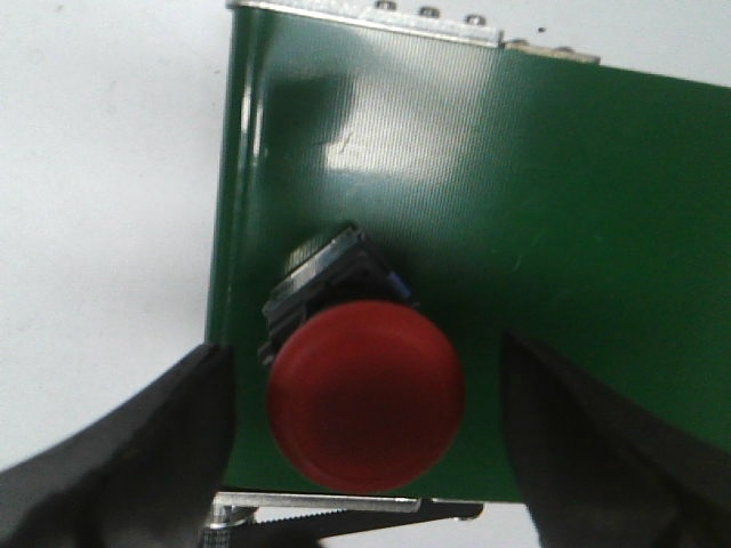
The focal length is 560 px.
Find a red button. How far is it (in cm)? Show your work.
Position in the image: (367, 402)
Edge pixels: (268, 397), (463, 397)
Size in pixels = 463 - 268 = 195 px
True size ≈ 4.3 cm
Distance from the camera = focal length * true size / size in pixels = 560 * 4.3 / 195 = 12.3 cm
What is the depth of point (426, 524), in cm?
28.4
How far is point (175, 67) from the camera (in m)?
0.225
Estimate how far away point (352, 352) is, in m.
0.119
